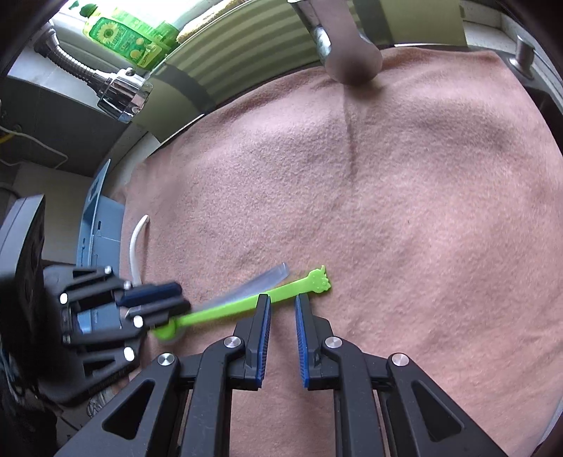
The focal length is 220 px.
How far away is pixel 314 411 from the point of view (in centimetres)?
10.5

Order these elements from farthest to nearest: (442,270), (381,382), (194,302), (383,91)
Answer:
(194,302) → (383,91) → (442,270) → (381,382)

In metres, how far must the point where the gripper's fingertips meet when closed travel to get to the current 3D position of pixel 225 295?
0.047

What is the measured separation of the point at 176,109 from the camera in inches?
9.74

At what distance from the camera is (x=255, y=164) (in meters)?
0.154

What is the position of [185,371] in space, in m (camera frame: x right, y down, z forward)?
(-0.036, 0.047, 0.065)

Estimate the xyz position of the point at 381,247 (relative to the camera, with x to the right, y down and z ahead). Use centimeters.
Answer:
(5.2, 0.1, 10.6)

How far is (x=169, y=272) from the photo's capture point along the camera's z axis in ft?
0.616

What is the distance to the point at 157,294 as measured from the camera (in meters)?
0.140

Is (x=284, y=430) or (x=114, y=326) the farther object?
(x=114, y=326)

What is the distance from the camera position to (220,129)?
0.189 m

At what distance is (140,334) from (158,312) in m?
0.025

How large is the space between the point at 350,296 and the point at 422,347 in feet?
0.163

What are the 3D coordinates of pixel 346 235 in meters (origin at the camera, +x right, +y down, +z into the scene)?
(0.035, -0.005, 0.116)

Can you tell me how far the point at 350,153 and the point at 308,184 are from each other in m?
0.033

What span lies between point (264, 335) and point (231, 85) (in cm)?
28.6

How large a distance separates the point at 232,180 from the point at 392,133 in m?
0.121

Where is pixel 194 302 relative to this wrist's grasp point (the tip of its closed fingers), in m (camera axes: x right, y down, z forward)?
(-0.074, 0.011, 0.035)

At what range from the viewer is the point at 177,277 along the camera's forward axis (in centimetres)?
18.0

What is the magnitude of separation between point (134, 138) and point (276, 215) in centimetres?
48.0

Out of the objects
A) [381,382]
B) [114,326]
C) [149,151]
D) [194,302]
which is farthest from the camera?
[149,151]

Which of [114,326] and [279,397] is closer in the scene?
[279,397]

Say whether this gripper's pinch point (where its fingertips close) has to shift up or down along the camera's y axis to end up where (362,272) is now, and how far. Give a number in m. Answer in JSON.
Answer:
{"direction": "up", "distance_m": 0.022}

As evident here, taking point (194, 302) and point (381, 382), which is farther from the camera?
point (194, 302)

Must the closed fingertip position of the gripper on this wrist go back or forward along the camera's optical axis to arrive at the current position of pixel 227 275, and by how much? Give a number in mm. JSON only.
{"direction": "forward", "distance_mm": 22}

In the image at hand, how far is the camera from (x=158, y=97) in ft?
0.711

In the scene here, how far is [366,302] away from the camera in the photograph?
4.15 inches
